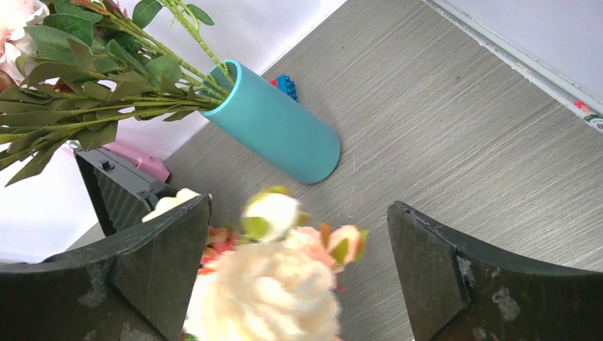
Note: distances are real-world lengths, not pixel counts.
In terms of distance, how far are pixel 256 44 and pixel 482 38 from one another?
0.407 meters

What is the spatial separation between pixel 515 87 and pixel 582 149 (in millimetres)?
103

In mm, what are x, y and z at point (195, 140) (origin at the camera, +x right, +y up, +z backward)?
(-248, 72, -704)

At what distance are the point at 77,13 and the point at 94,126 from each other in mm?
90

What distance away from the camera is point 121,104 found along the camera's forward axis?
25.2 cm

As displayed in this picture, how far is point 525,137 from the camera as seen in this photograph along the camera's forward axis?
353 millimetres

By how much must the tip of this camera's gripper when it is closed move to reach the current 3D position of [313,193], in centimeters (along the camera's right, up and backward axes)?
(1.9, -1.8, -33.1)

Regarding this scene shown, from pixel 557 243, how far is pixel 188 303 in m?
0.353

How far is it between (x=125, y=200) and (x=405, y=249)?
1.767 ft

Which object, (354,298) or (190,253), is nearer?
(190,253)

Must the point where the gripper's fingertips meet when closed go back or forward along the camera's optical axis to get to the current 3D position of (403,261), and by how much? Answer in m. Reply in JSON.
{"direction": "back", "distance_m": 0.024}

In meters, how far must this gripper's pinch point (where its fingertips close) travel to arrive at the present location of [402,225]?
0.050

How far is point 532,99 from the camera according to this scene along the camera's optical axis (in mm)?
363

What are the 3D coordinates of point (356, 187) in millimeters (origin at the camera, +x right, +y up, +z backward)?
(77, -24, -446)

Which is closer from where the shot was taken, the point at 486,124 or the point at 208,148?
the point at 486,124

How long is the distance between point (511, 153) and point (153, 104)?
39.0cm

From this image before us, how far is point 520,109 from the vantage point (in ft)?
1.202

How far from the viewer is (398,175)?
0.418m

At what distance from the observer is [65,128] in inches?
8.17

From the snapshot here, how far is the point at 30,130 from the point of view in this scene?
0.609ft

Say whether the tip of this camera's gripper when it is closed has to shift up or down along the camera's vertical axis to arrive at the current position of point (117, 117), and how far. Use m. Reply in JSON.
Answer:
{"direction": "up", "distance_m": 0.060}

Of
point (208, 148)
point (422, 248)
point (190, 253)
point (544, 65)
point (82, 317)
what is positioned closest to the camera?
point (82, 317)

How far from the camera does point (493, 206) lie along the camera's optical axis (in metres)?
0.346

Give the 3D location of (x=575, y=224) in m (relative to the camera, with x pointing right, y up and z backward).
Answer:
(0.271, -0.052, -0.303)

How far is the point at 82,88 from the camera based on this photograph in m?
0.218

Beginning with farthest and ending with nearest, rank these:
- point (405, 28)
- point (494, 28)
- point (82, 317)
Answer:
point (405, 28) → point (494, 28) → point (82, 317)
